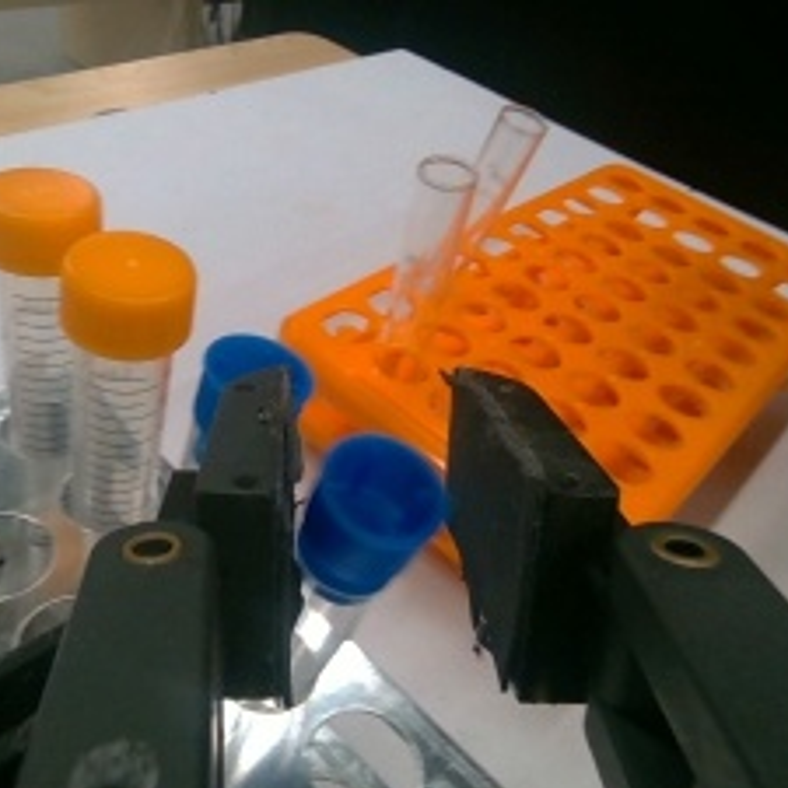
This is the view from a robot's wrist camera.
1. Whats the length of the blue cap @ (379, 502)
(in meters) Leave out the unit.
0.018
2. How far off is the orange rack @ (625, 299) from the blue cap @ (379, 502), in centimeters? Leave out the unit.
23.9
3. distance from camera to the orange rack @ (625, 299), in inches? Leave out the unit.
11.2
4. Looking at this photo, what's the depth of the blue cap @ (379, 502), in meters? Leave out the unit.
0.083
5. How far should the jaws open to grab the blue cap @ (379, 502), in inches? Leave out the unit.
0.5
